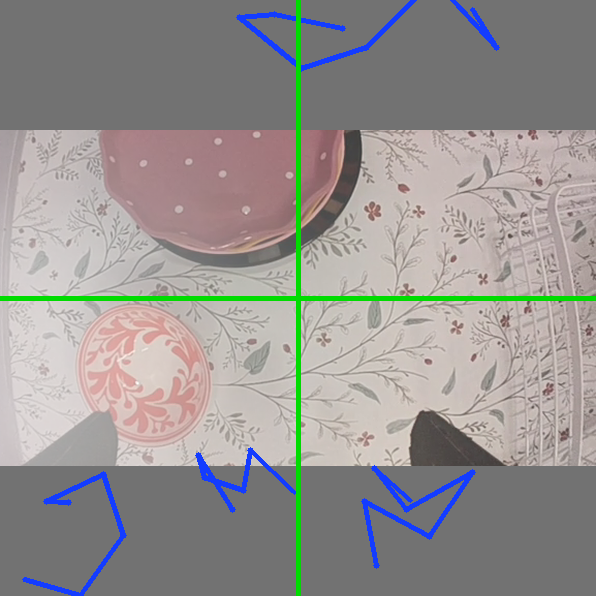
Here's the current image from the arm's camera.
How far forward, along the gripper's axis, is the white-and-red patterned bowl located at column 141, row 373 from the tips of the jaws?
15.5 centimeters
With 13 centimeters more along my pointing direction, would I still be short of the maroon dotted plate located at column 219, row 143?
yes
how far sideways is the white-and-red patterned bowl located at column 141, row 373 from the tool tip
left: 10.8 centimeters
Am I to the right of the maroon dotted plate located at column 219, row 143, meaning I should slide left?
yes
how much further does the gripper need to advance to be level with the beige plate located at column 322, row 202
20.4 centimeters
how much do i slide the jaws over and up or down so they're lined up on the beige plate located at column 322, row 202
right: 4.7 centimeters and up: 0.8 centimeters
